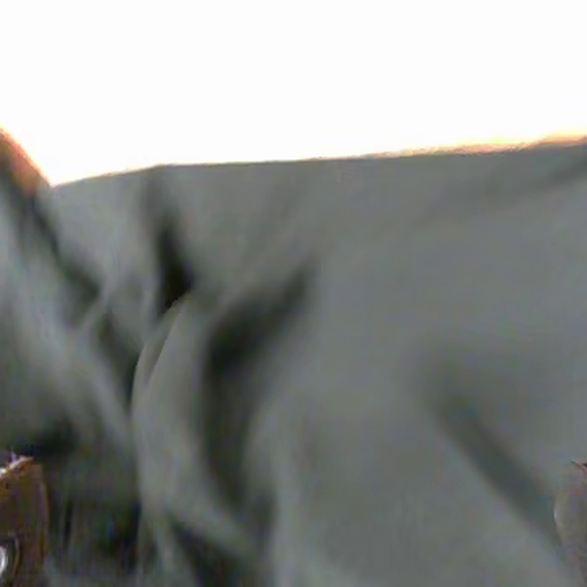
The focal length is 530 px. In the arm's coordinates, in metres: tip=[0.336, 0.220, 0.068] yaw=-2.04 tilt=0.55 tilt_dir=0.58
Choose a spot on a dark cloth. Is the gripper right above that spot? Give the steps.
Dark cloth: pixel (305, 356)
Spot straight below the gripper: (437, 368)
Gap right in the image ≈ -0.044 m
Gap up in the image ≈ -0.001 m
Image right, in the arm's axes = (cos(yaw), sin(yaw)) = (cos(-2.04), sin(-2.04)) = (-0.452, -0.892)
Image up, in the arm's axes = (-sin(yaw), cos(yaw)) = (0.892, -0.452)
Move = gap right × image right + gap up × image up = -0.044 × (-0.452, -0.892) + (-0.001) × (0.892, -0.452) = (0.019, 0.040) m
New position = tip + move = (0.336, 0.220) + (0.019, 0.040) = (0.355, 0.260) m
Length of the move = √(0.019² + 0.040²) = 0.044 m
Lined up (within 0.02 m)? 0.044 ≥ 0.02, so no
